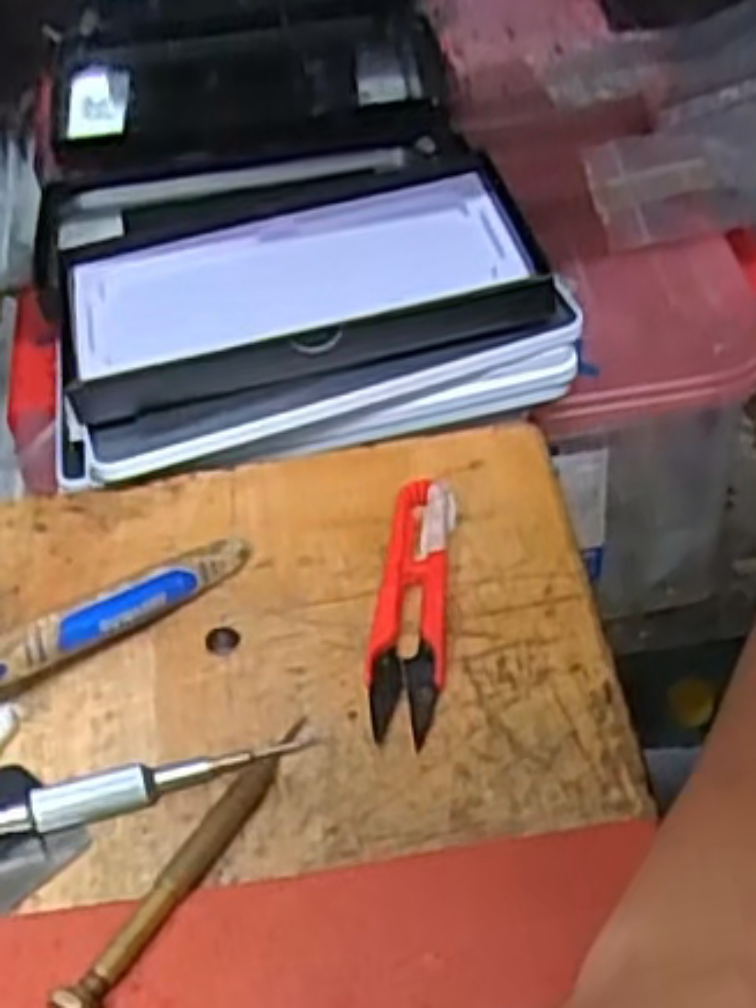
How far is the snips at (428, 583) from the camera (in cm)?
42.4
